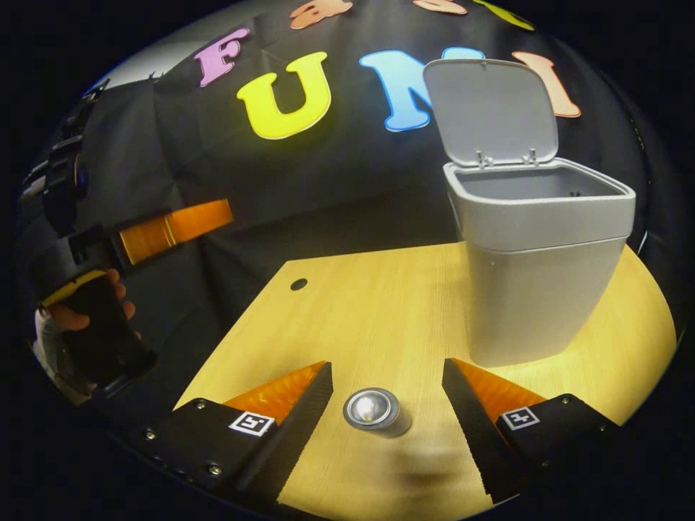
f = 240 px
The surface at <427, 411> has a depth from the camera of 0.231 metres.
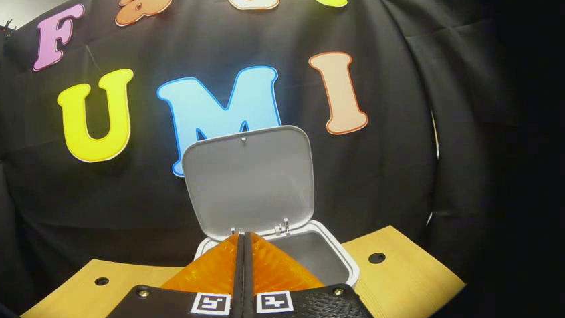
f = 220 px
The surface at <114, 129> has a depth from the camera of 0.461 metres.
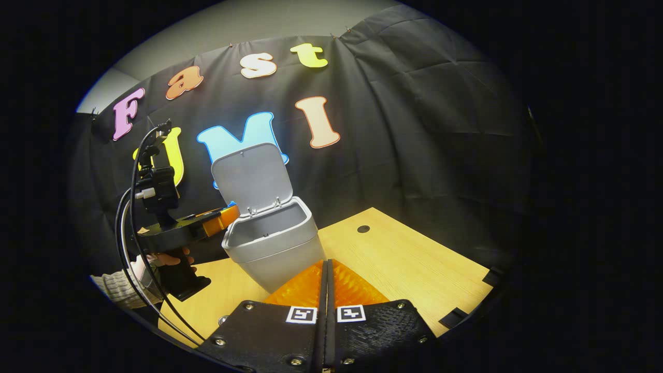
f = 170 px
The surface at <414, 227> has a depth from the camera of 0.864 metres.
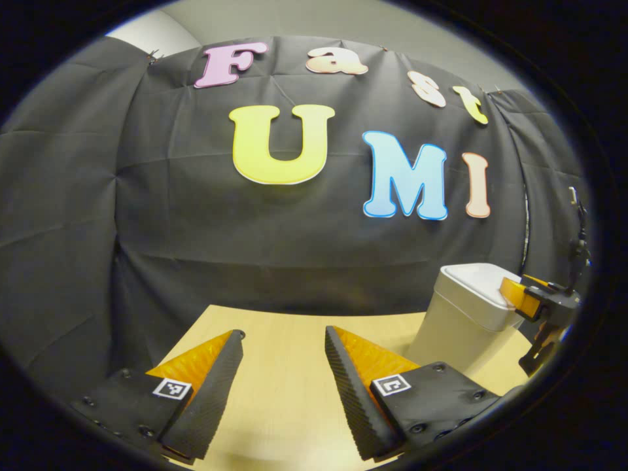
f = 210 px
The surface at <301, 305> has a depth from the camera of 0.705 metres.
